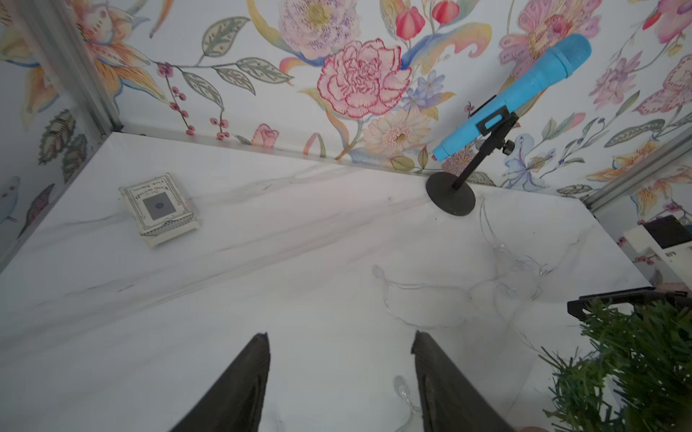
Q1. Do you think the card box or the spot at <615, 125> is closer to the camera?
A1. the card box

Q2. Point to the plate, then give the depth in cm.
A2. no plate in view

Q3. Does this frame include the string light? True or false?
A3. false

